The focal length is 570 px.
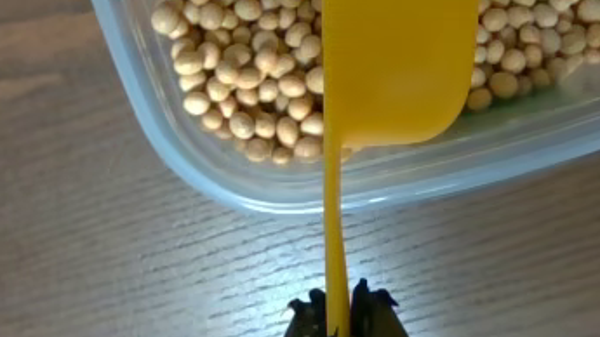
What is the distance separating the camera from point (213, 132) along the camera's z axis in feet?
0.49

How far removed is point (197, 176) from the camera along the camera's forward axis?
0.14 m

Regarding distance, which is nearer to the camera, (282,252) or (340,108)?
(340,108)

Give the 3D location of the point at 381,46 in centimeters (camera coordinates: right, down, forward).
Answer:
(1.5, -2.3, 10.3)

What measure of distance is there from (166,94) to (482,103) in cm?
8.4

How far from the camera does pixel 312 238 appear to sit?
8.83 inches

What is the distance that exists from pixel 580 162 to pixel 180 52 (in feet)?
0.50

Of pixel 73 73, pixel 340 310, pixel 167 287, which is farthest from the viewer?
pixel 167 287

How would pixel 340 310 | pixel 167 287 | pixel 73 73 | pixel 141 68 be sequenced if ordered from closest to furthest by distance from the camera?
pixel 340 310
pixel 141 68
pixel 73 73
pixel 167 287

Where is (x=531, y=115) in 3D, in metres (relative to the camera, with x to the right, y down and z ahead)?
(0.059, -0.014, 0.141)

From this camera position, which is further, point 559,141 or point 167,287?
point 167,287

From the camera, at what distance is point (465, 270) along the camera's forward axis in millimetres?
224

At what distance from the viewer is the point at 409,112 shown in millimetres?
107

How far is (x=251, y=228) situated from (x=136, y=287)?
0.179 feet

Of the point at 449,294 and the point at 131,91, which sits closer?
the point at 131,91

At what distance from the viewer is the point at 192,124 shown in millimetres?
145

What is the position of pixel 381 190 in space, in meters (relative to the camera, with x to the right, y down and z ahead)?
(0.021, 0.005, 0.144)

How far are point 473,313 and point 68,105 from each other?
179 millimetres

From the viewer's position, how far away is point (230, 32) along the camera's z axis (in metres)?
0.15

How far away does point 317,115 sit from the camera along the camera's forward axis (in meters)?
0.15

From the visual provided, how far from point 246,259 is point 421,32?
0.14 meters

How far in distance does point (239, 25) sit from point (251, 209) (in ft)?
0.16

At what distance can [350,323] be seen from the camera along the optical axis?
3.30 inches
